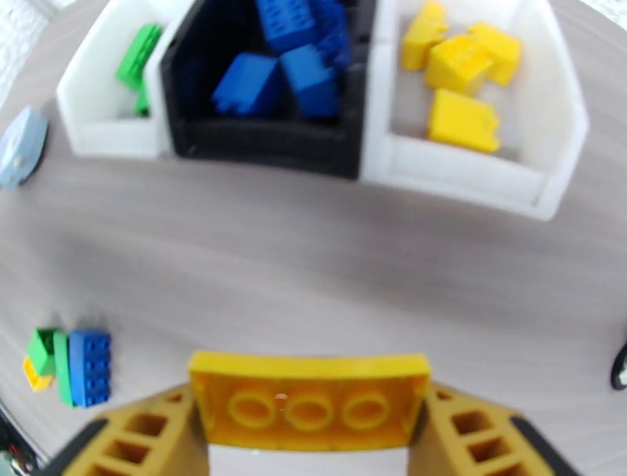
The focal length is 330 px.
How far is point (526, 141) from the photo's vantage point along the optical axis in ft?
0.59

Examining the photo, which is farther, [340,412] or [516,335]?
[516,335]

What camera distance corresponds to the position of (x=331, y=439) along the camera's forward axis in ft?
0.25

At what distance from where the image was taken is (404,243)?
0.19m

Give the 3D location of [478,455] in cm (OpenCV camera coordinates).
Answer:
(4.3, 5.6, 6.1)

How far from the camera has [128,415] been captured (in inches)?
2.49

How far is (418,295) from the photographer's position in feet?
0.61

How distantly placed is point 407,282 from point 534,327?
9.7 cm

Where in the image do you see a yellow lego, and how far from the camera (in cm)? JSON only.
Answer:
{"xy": [309, 402], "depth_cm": 7.2}

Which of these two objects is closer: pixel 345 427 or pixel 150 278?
pixel 345 427

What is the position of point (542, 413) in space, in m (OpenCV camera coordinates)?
(0.163, 0.123, 0.157)

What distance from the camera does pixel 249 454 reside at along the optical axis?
0.19 m

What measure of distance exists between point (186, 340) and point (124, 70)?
0.759 ft

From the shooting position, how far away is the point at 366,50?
0.13 metres

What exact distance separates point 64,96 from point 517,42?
353 millimetres

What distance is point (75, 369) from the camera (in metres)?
0.19

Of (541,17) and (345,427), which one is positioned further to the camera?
(541,17)

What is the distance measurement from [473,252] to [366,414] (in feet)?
0.48
